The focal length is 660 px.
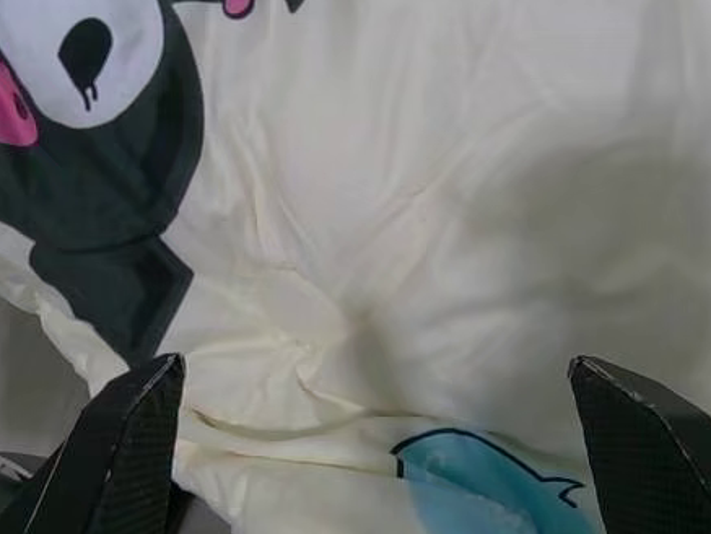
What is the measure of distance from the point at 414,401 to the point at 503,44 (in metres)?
0.105

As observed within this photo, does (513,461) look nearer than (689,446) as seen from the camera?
No

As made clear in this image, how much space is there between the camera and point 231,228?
0.692 feet

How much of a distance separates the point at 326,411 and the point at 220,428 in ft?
0.124

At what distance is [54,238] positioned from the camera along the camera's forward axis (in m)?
0.229

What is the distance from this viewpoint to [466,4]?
0.599 ft

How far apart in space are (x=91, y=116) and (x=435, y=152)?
0.368 ft

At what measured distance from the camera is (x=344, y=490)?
0.657 feet

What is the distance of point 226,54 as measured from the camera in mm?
199

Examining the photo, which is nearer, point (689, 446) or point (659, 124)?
point (689, 446)

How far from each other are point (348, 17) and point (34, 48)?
0.103m

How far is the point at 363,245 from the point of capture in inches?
7.82

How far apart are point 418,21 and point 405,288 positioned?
7.5 cm

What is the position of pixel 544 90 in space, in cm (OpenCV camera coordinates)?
(4.9, -4.6, 17.7)

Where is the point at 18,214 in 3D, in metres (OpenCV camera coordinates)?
(-0.121, -0.019, 0.231)

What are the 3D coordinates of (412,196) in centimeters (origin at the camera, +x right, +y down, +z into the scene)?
(1.6, -2.0, 19.3)

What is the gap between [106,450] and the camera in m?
0.077

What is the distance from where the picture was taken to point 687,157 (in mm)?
170

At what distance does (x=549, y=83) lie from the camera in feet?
0.578

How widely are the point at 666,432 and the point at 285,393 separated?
149 mm
